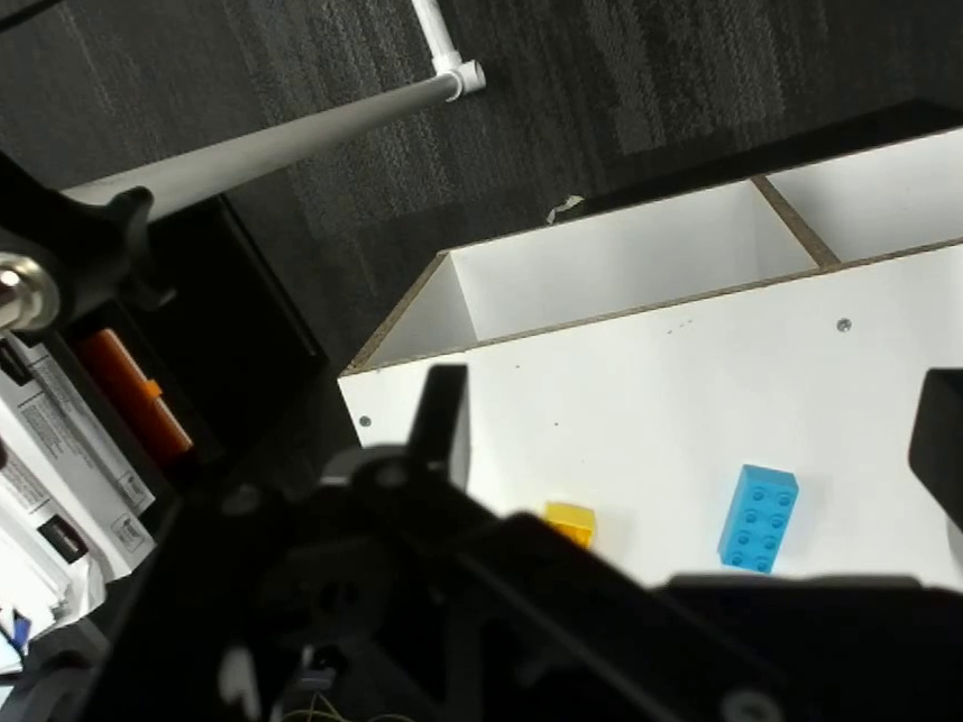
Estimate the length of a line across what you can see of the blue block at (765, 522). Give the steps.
Real size ~ 3.7 cm
Endpoints: (727, 511), (787, 529)
Size in the image = sqrt((787 - 727)**2 + (529 - 511)**2) = 63 px
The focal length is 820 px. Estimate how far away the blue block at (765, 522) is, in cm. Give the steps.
Depth = focal length * real size / size in the image = 820 * 3.7 / 63 = 48.2 cm
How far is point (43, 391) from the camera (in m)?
0.85
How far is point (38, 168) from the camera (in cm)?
135.1
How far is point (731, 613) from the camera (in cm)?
8.7
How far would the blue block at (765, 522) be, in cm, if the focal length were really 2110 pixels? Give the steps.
Depth = focal length * real size / size in the image = 2110 * 3.7 / 63 = 123.9 cm
